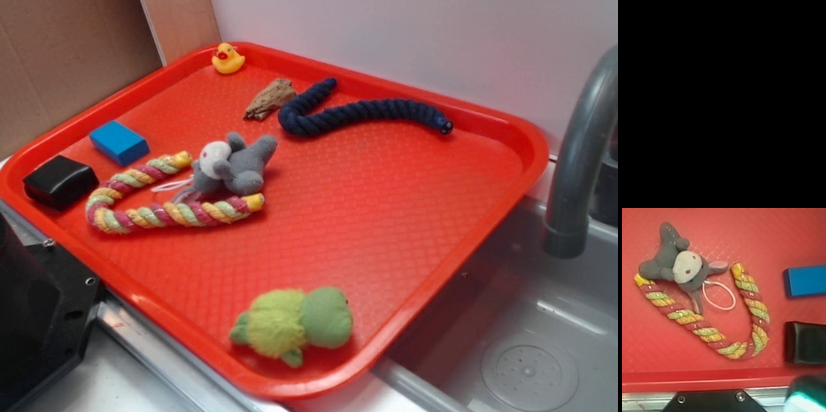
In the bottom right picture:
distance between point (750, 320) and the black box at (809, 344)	2.7 inches
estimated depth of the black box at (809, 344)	12.1 inches
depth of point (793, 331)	12.1 inches
